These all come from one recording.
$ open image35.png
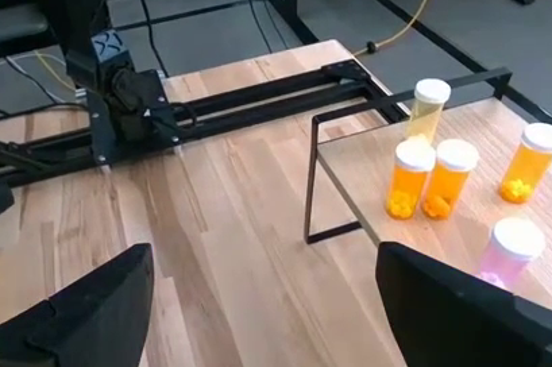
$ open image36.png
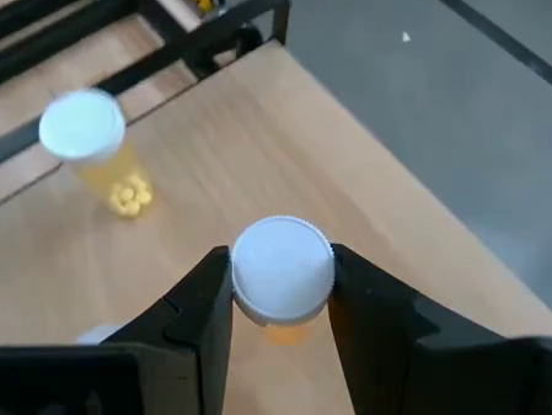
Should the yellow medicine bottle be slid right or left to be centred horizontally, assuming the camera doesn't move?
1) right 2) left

1

